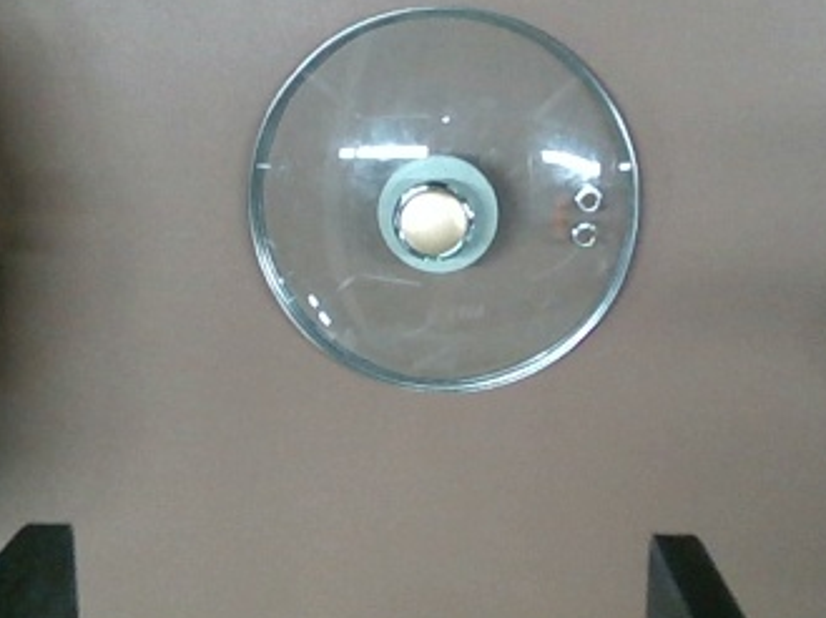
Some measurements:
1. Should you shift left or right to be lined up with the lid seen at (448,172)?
right
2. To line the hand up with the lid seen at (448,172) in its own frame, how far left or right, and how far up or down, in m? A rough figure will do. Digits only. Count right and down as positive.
0.02, -0.05
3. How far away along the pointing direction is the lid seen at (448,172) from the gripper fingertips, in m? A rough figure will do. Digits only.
0.40
